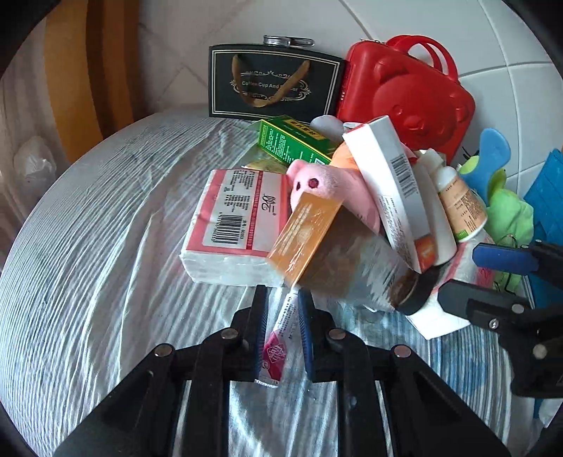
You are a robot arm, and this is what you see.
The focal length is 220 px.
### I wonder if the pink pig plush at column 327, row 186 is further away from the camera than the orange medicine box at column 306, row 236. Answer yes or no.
Yes

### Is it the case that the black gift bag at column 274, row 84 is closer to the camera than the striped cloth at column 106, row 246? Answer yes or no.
No

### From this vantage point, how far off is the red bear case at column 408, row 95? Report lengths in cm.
26.9 cm

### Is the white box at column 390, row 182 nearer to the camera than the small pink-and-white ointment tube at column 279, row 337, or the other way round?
The small pink-and-white ointment tube

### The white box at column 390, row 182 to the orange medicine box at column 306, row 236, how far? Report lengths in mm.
80 mm

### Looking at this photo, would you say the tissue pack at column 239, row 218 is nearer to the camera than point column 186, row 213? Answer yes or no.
Yes

